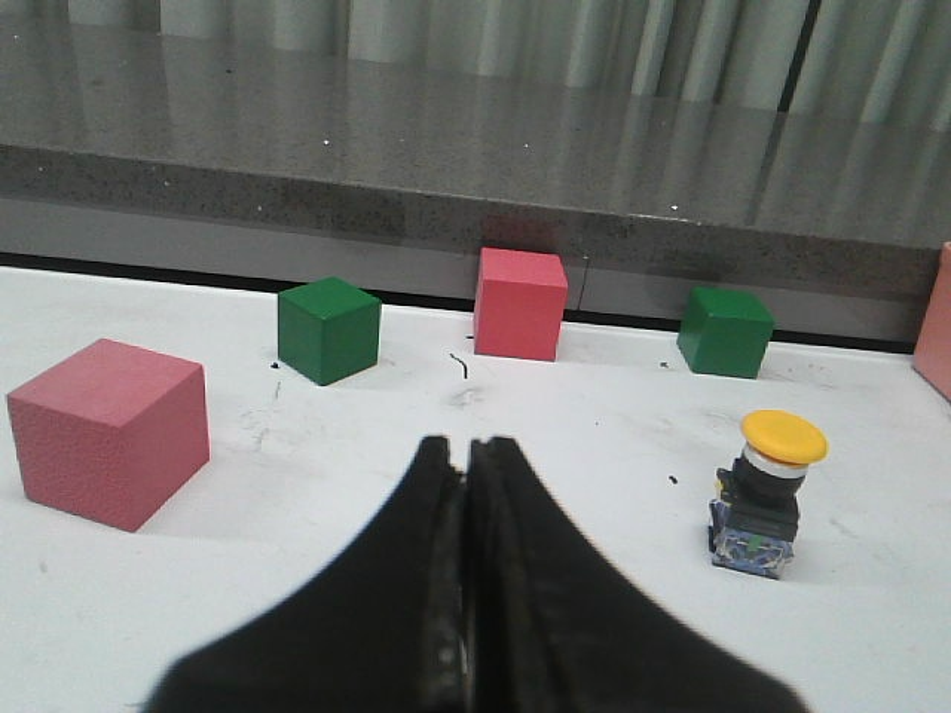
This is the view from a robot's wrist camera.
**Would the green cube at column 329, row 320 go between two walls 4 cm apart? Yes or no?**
no

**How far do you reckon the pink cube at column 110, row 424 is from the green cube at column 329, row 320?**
The distance is about 15.6 cm.

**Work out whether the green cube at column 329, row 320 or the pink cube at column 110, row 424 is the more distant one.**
Looks like the green cube.

